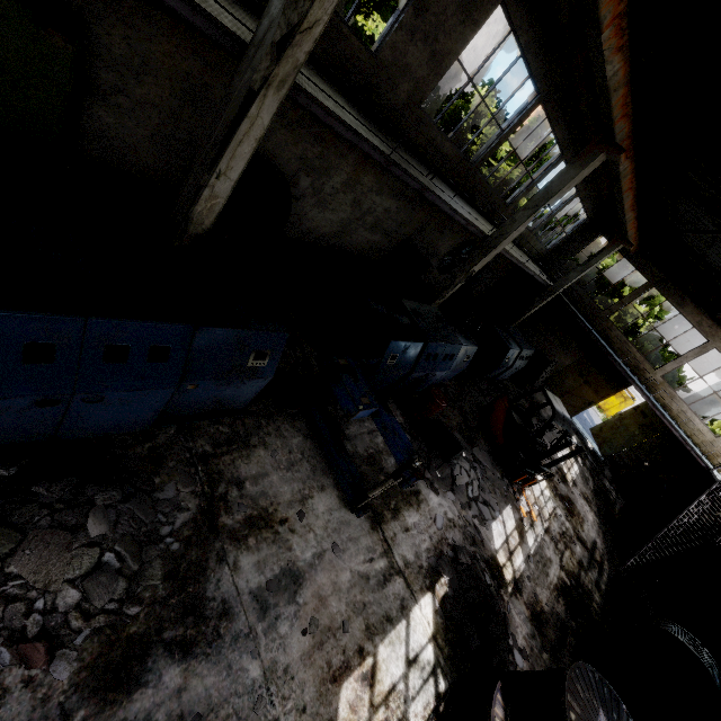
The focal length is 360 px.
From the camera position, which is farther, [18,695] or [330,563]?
[330,563]

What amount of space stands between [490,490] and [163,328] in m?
9.51

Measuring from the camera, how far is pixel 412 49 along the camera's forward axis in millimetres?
8094

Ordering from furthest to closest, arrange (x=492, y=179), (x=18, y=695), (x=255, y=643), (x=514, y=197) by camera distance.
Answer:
(x=492, y=179) → (x=514, y=197) → (x=255, y=643) → (x=18, y=695)

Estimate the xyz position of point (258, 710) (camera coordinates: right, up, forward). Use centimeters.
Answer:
(-112, -384, 396)

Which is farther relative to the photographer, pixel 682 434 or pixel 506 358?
pixel 682 434

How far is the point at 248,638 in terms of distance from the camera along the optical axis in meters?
4.32

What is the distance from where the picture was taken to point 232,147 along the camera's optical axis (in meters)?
5.05

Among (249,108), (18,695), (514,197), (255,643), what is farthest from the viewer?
(514,197)

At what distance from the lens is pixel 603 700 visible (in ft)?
16.9

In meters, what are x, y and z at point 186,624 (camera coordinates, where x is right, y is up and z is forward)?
(-1.93, -2.93, 4.00)

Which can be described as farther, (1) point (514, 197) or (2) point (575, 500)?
(1) point (514, 197)

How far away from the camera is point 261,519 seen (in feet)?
17.4

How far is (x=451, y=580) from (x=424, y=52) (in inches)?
452

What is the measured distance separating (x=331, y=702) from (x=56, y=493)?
4064mm

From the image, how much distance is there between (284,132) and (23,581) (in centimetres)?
895

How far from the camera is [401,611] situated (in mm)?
5949

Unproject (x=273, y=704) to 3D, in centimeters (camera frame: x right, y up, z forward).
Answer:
(-99, -391, 409)

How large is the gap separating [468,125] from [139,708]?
24.9 m

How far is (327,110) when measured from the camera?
18.9ft

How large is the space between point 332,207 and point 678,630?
13915 mm

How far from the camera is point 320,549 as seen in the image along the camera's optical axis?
5645mm

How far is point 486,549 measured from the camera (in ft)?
27.8
